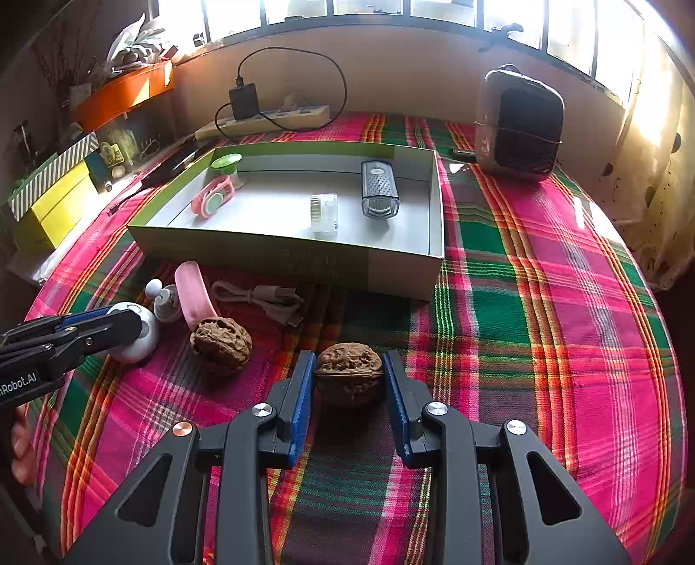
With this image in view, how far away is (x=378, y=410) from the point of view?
114 millimetres

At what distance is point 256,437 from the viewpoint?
6.7 centimetres

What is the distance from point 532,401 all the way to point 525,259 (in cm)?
11.4

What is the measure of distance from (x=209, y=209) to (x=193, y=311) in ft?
0.414

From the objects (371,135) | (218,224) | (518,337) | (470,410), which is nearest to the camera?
(470,410)

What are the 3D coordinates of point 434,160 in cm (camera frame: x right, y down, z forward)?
(7.9, -11.7, 20.8)

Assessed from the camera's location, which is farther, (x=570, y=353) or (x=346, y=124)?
(x=346, y=124)

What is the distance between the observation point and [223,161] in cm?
22.5

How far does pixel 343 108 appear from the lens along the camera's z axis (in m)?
0.441

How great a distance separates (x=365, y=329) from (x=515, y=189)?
248 millimetres

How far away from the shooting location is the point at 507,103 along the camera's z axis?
18.8 centimetres

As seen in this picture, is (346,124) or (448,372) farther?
(346,124)

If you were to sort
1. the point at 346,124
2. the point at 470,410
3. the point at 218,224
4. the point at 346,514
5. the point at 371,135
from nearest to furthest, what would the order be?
the point at 346,514 → the point at 470,410 → the point at 218,224 → the point at 371,135 → the point at 346,124

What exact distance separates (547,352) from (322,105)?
1.602ft

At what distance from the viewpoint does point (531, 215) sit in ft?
0.688

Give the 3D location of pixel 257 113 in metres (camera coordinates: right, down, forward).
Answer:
(-0.163, -0.330, 0.396)

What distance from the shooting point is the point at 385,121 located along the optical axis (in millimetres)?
398

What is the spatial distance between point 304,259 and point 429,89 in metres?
0.467

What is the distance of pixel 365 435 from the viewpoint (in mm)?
107

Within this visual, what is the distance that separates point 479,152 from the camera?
25.2 cm

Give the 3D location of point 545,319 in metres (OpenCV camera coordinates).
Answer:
(0.129, 0.018, 0.137)

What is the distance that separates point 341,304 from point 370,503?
0.346 feet

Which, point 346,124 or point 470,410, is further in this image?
point 346,124
